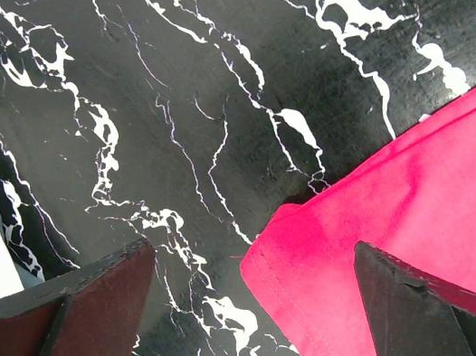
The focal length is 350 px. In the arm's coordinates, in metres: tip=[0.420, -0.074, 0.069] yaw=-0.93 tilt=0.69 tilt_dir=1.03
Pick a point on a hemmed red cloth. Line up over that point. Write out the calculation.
Hemmed red cloth: at (449, 199)
Going straight down, the gripper lands at: (279, 223)
Offset right in the image ≈ 0.082 m
Offset up in the image ≈ 0.018 m
Image right, in the arm's axes = (cos(yaw), sin(yaw)) = (cos(-0.93), sin(-0.93)) = (0.598, -0.802)
Image up, in the arm's axes = (-sin(yaw), cos(yaw)) = (0.802, 0.598)
Move = offset right × image right + offset up × image up = 0.082 × (0.598, -0.802) + 0.018 × (0.802, 0.598) = (0.063, -0.055) m
Target = tip + move = (0.420, -0.074) + (0.063, -0.055) = (0.483, -0.129) m
Length of the move = √(0.063² + (-0.055)²) = 0.084 m
Lined up before moving (within 0.02 m)? 0.084 ≥ 0.02, so no
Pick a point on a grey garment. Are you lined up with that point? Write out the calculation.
Grey garment: at (28, 277)
Going straight down, the gripper lands at: (279, 223)
Offset right in the image ≈ -0.206 m
Offset up in the image ≈ -0.069 m
Image right, in the arm's axes = (cos(yaw), sin(yaw)) = (cos(-0.93), sin(-0.93)) = (0.598, -0.802)
Image up, in the arm's axes = (-sin(yaw), cos(yaw)) = (0.802, 0.598)
Move = offset right × image right + offset up × image up = -0.206 × (0.598, -0.802) + (-0.069) × (0.802, 0.598) = (-0.179, 0.124) m
Target = tip + move = (0.420, -0.074) + (-0.179, 0.124) = (0.241, 0.050) m
Length of the move = √((-0.179)² + 0.124²) = 0.218 m
Lined up (within 0.02 m)? 0.218 ≥ 0.02, so no
